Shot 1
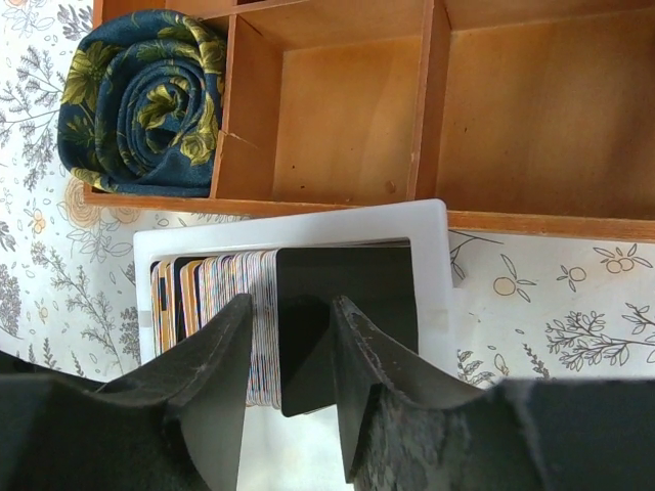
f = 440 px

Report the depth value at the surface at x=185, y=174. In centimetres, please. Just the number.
20.4
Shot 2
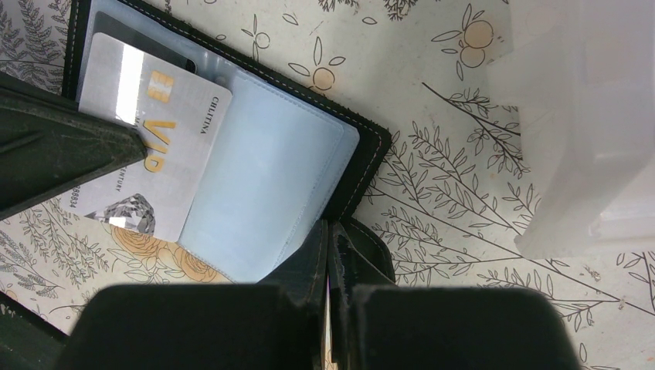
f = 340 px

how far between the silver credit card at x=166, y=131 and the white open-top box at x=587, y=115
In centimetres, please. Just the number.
14.7
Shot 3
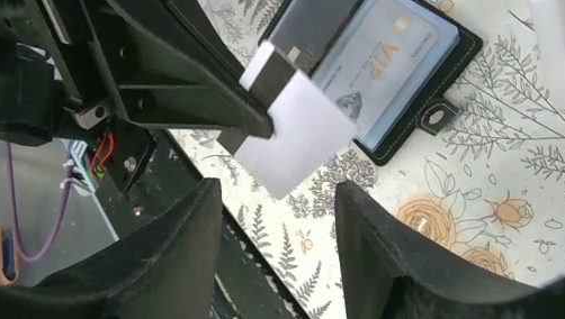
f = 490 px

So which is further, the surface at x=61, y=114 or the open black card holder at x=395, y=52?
surface at x=61, y=114
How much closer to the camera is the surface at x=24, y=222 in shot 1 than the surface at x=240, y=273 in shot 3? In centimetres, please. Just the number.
9.0
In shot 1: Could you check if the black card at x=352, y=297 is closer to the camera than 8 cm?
no
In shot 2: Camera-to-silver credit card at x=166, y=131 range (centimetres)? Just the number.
14.6
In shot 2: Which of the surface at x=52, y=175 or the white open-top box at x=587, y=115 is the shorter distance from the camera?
white open-top box at x=587, y=115
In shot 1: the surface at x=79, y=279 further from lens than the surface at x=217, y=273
yes
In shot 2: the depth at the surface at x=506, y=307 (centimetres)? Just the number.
3.2
